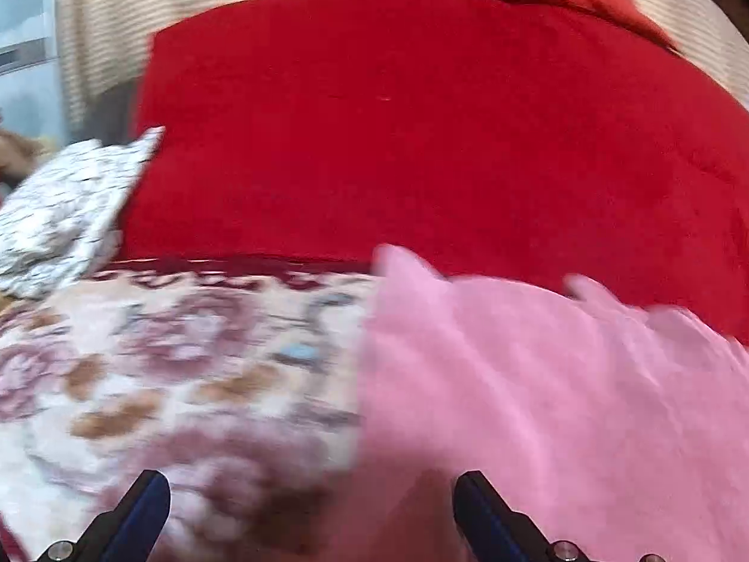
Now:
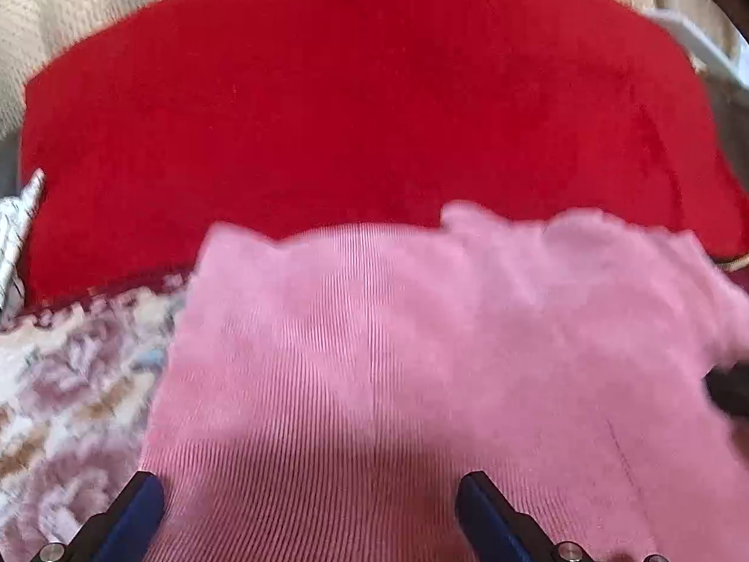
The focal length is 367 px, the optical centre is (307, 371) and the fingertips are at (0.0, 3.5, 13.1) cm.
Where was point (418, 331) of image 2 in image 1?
[568, 388]
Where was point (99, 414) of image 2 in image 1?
[234, 397]
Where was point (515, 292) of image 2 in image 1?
[637, 369]
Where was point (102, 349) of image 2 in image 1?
[228, 328]
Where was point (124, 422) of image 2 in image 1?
[271, 413]
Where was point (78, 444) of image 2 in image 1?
[206, 424]
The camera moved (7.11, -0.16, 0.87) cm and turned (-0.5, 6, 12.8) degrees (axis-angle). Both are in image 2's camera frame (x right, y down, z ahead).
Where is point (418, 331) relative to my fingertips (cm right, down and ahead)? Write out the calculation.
In image 1: (568, 388)
Lens distortion: too large to triangulate
Depth ≈ 16.7 cm
Right of the camera ≈ 5.2 cm
Down from the camera ≈ -1.9 cm
From the fingertips = (right, down, depth) - fingertips = (5.2, -1.9, 16.7) - (0.0, 3.5, 13.1) = (5.2, -5.4, 3.6) cm
Would the fingertips close on that exact spot? no
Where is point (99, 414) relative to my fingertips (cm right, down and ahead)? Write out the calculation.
In image 1: (234, 397)
Lens distortion: too large to triangulate
Depth ≈ 21.0 cm
Right of the camera ≈ -13.5 cm
Down from the camera ≈ 2.8 cm
From the fingertips = (right, down, depth) - fingertips = (-13.5, 2.8, 21.0) - (0.0, 3.5, 13.1) = (-13.5, -0.7, 7.9) cm
Would the fingertips close on that exact spot? no
